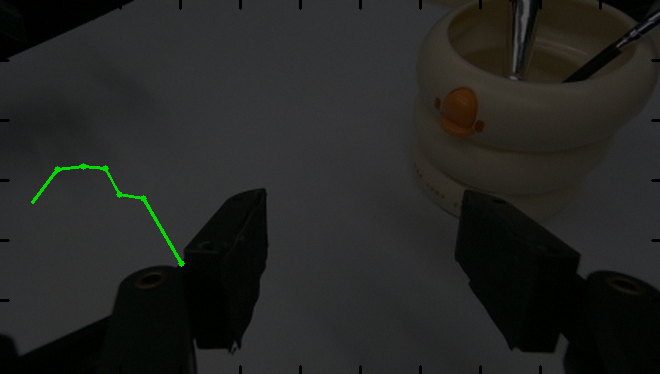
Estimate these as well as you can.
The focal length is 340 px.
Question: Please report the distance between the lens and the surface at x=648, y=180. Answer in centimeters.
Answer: approximately 20.7 centimetres

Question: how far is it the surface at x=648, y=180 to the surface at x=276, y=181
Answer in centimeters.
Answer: approximately 23.9 centimetres

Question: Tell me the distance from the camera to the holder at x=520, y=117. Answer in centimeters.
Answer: approximately 13.7 centimetres

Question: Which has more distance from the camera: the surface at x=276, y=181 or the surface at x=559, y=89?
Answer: the surface at x=276, y=181

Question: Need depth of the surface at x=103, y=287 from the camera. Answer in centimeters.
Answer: approximately 22.0 centimetres

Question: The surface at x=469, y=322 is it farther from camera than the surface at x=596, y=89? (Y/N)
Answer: Y

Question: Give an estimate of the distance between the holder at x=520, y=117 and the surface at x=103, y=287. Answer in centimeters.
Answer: approximately 25.8 centimetres

